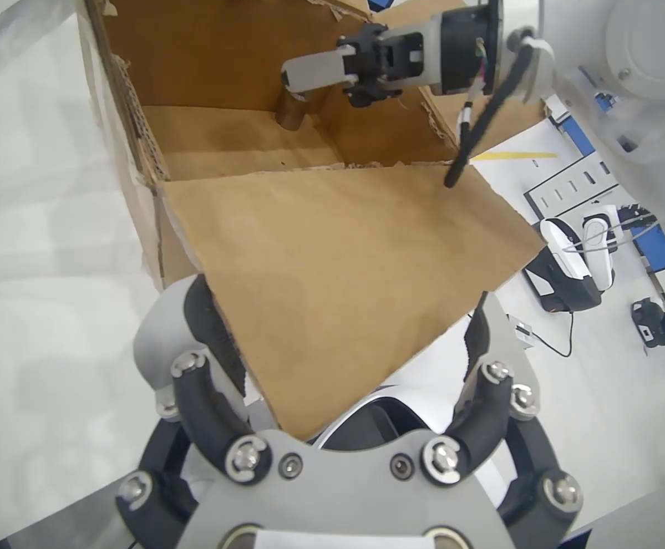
Query: I'm wondering how far the spot at pixel (79, 461) is from the spot at pixel (508, 358).
Options: 27.7 centimeters | 41.2 centimeters | 61.1 centimeters
Result: 27.7 centimeters
Query: From the camera, how far is the spot at pixel (508, 358)?
Options: 14.9 centimeters | 26.7 centimeters | 4.6 centimeters | 8.3 centimeters
Result: 8.3 centimeters
Query: Depth of the spot at pixel (551, 161) from the viewer?
Options: 373.4 centimeters | 217.8 centimeters
Result: 373.4 centimeters
Query: The spot at pixel (537, 335) and the spot at pixel (79, 461): which one is nearer to the camera?
Options: the spot at pixel (537, 335) | the spot at pixel (79, 461)
Result: the spot at pixel (79, 461)
Query: Quick one: the spot at pixel (72, 79) nearer the lens than the spot at pixel (493, 65)?
Options: No | Yes
Result: No
Query: How far is the spot at pixel (239, 173) from me, looking through this camera?
Options: 32.6 centimeters | 71.4 centimeters
Result: 32.6 centimeters
